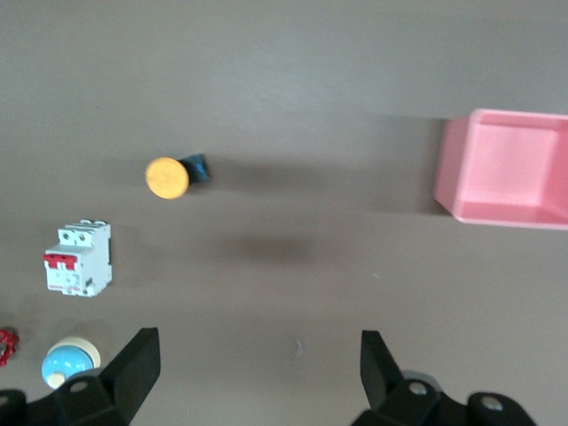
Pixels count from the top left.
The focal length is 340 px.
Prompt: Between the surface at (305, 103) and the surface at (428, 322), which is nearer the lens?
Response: The surface at (305, 103)

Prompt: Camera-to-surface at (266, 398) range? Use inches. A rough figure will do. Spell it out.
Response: Nineteen inches

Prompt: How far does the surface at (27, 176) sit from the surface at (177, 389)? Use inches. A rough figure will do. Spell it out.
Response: Thirteen inches

